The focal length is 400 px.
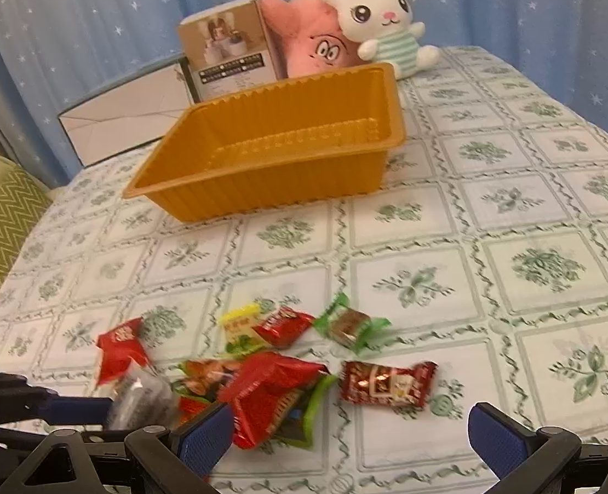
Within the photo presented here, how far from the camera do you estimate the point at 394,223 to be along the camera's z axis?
1.071 ft

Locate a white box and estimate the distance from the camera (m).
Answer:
(121, 116), 0.640 m

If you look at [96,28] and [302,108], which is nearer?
[302,108]

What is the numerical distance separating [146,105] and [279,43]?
239 mm

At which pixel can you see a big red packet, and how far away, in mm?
[270, 396], 191 mm

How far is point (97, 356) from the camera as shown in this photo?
0.306 m

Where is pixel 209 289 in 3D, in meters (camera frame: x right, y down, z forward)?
(-0.077, 0.033, 0.327)

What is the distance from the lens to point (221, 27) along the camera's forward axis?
1.858 ft

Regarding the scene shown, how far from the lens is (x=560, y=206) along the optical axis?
291mm

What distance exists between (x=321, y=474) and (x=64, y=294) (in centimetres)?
35.1

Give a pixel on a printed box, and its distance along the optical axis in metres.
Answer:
[228, 57], 0.597 metres

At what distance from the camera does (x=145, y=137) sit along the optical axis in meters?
0.664

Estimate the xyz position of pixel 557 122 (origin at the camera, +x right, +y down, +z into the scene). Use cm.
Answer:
(28.3, -15.6, 39.1)

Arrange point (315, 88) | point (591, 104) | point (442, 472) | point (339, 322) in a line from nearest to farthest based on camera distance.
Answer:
point (442, 472)
point (339, 322)
point (315, 88)
point (591, 104)

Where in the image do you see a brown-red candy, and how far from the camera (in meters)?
(384, 382), 0.204 meters

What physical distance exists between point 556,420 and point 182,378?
0.726ft

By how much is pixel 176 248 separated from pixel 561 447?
0.372 metres

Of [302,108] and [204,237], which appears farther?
[302,108]

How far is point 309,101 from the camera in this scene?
47.7cm

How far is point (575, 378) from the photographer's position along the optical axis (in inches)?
7.19

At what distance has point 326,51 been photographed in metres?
0.585
